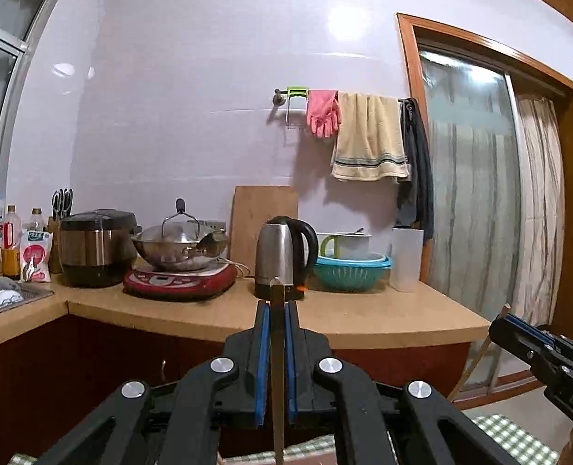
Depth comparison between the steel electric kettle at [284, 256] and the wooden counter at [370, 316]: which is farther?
the steel electric kettle
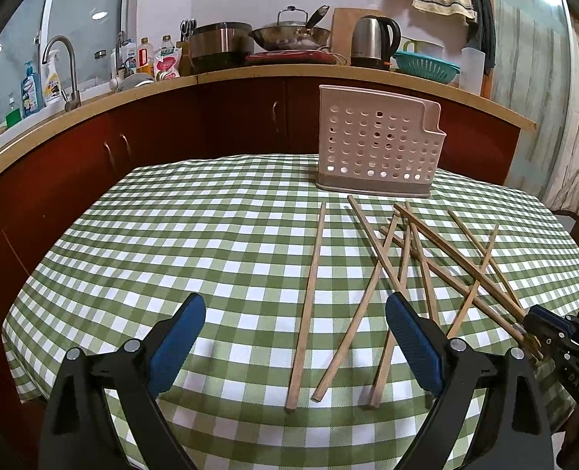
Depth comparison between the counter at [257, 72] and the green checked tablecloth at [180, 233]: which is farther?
the counter
